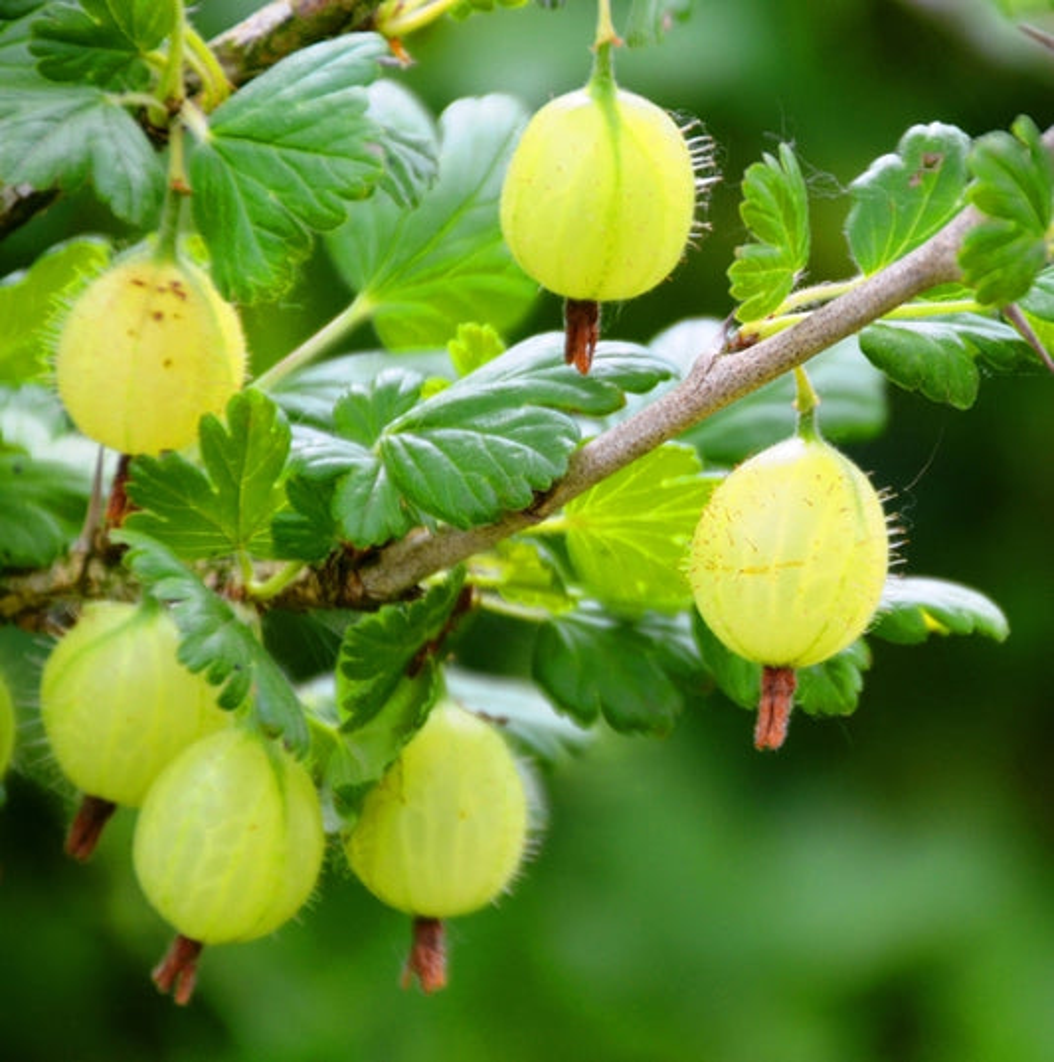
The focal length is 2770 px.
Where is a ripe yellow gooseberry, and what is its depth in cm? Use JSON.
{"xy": [788, 566], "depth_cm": 23.1}
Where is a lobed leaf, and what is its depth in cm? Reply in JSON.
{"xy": [287, 163], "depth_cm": 24.7}
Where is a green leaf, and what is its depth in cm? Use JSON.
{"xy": [467, 440], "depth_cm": 24.4}
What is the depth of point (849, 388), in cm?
31.7
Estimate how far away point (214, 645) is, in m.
0.24
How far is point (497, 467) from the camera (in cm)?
24.0
